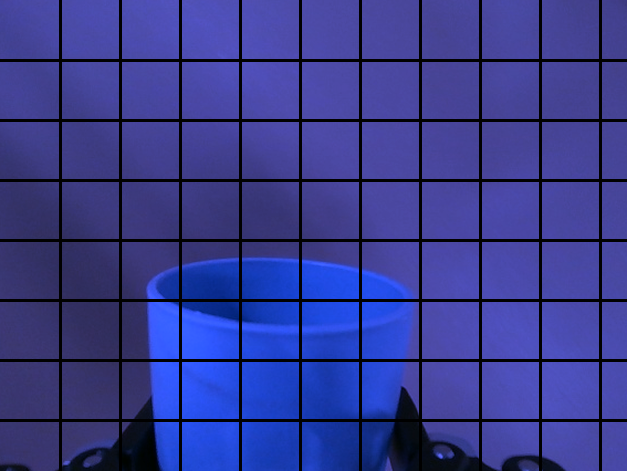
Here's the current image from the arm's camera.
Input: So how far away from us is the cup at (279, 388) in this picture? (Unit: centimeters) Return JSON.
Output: {"result_cm": 9.5}
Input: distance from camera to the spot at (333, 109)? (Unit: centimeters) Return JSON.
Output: {"result_cm": 38.3}
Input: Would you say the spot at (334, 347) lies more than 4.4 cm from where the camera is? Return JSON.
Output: {"result": true}
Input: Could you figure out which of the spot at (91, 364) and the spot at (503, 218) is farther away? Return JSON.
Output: {"result": "spot at (91, 364)"}
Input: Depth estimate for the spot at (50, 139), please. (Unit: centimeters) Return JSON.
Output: {"result_cm": 42.8}
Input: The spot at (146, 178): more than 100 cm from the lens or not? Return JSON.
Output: {"result": false}
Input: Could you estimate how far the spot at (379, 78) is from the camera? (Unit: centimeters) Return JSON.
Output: {"result_cm": 37.7}
